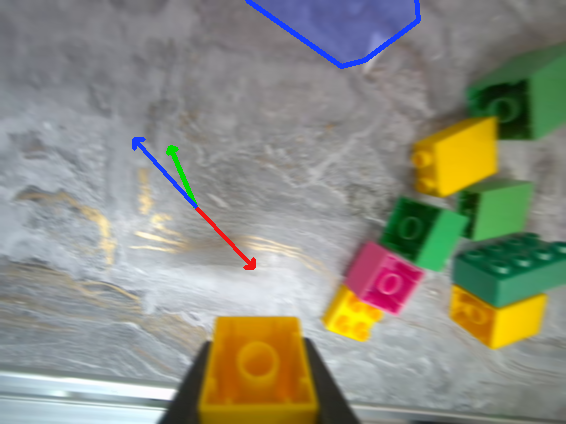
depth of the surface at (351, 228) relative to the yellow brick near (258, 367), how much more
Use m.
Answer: 0.085 m
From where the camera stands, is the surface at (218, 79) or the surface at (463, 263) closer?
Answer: the surface at (218, 79)
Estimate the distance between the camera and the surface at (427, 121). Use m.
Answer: 0.155 m
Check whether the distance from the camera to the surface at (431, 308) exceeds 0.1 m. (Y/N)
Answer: Y
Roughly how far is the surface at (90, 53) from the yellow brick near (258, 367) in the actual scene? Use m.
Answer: 0.139 m
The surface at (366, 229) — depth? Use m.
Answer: 0.163 m
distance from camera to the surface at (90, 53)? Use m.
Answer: 0.098 m
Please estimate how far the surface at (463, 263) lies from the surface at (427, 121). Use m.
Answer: 0.099 m
